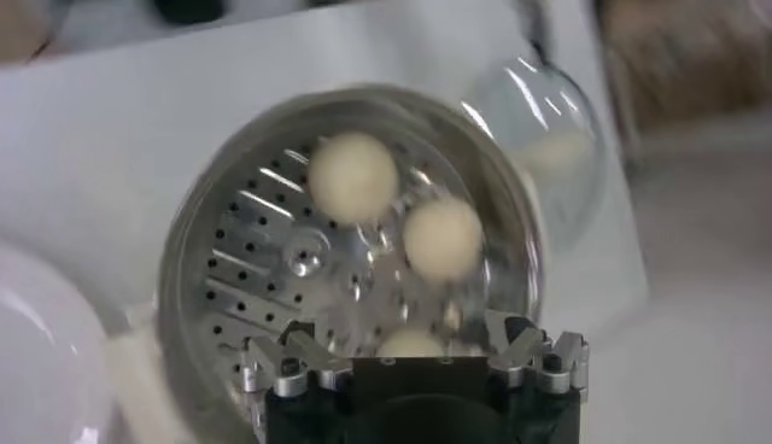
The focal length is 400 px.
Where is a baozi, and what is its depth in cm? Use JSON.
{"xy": [352, 177], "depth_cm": 30.5}
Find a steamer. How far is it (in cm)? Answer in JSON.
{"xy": [230, 278], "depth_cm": 31.2}
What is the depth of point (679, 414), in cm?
51.2
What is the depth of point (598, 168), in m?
0.667
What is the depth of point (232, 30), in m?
0.443
